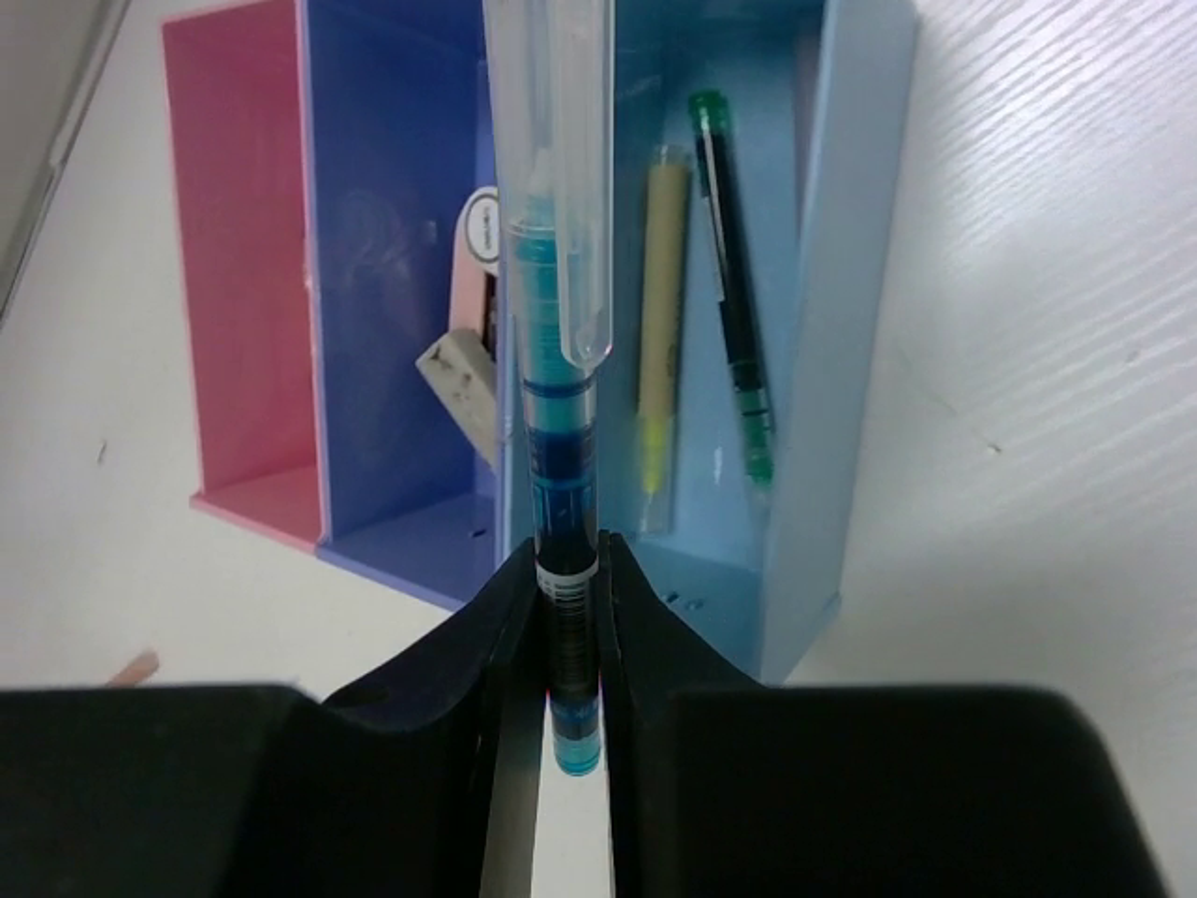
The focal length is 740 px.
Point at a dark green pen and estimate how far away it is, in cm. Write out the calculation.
Pixel: (707, 107)
Edges: (706, 90), (765, 497)
Span in the image = sqrt((765 - 706)^2 + (497 - 90)^2) = 411 px
True span ≈ 11.9 cm
Depth = focal length * true span / span in the image = 740 * 11.9 / 411 = 21.4 cm
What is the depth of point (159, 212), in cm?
38.7
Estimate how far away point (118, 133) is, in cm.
39.6
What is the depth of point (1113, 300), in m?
0.173
